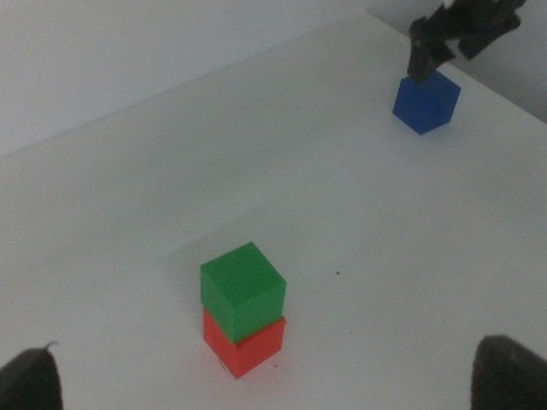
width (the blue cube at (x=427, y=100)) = 7.2 centimetres
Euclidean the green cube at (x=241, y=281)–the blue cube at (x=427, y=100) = 37.9 centimetres
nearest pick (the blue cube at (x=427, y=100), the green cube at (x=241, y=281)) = the green cube
